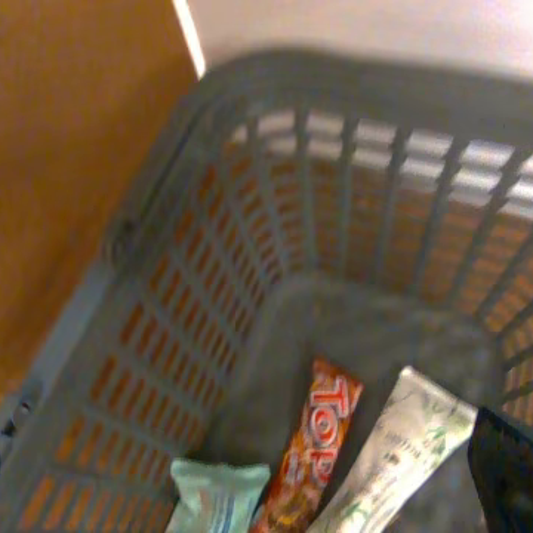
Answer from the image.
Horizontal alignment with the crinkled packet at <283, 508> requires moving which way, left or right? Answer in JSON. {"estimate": "right"}
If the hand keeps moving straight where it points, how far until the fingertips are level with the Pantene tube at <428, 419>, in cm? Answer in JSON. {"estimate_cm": 23.5}
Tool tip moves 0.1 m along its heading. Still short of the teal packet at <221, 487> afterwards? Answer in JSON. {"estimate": true}
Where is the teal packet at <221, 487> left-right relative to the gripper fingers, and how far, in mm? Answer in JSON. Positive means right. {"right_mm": -13}
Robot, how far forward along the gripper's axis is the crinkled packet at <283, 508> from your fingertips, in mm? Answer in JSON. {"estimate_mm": 199}
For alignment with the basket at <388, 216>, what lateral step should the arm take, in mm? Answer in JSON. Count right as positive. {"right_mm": 123}
